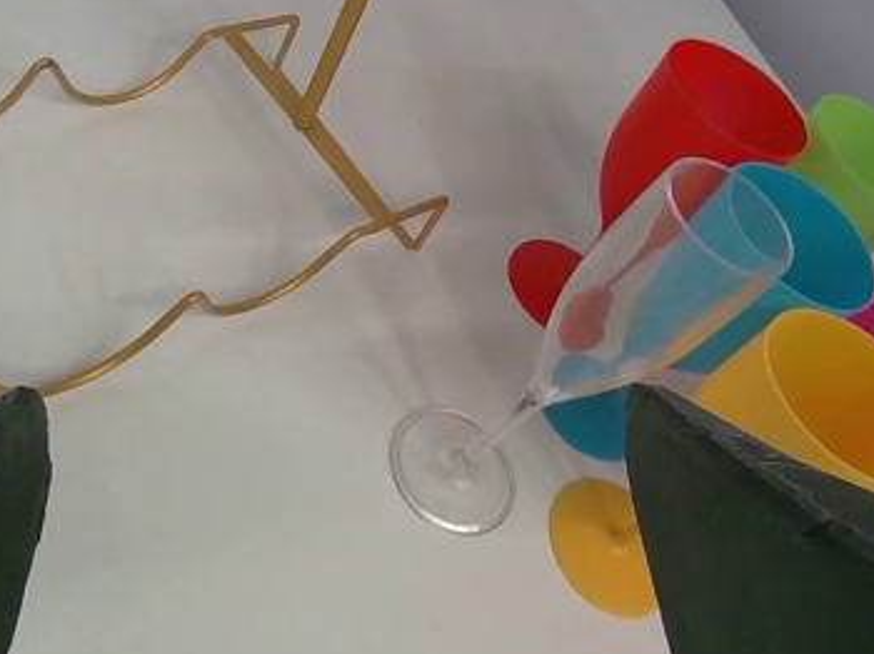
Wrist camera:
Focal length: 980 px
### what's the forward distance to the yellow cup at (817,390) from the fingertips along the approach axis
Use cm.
15.3 cm

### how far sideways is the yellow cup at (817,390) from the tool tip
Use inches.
right by 8.1 in

